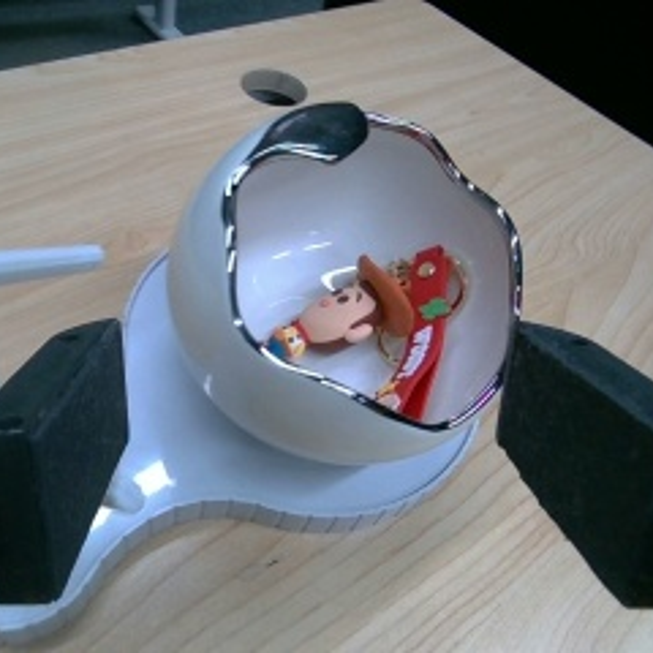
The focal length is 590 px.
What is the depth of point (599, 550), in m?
0.077
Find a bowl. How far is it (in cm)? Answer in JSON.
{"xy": [341, 224], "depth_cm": 26.4}
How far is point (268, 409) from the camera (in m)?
0.186
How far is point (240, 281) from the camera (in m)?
0.256
